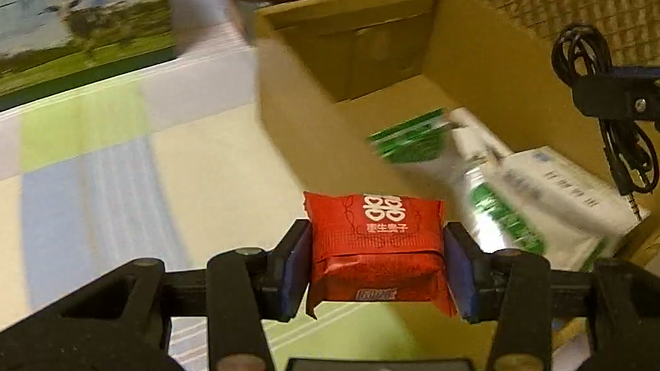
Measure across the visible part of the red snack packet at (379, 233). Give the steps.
Actual size ≈ 3.4 cm
Edges: (379, 195), (380, 301)
Size in the image = √((380 − 379)² + (301 − 195)²) = 106 px
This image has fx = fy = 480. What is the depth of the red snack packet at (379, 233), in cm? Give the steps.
Depth = focal length × actual size / size in the image = 480 × 3.4 / 106 = 15.4 cm
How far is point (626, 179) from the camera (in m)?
0.19
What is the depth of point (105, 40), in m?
0.46
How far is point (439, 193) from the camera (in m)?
0.34
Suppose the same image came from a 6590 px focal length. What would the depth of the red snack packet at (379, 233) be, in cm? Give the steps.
Depth = focal length × actual size / size in the image = 6590 × 3.4 / 106 = 211.4 cm
